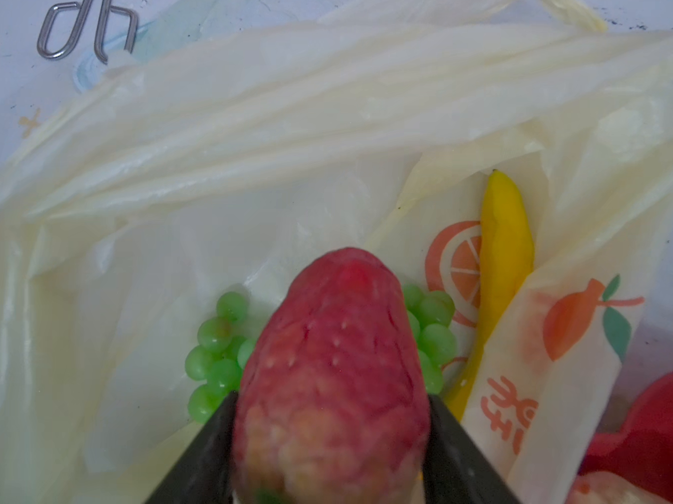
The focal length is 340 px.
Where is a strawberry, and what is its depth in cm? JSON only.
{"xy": [329, 336], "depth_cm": 8.5}
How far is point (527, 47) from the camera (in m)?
0.118
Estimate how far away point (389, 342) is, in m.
0.087
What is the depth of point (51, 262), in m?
0.104
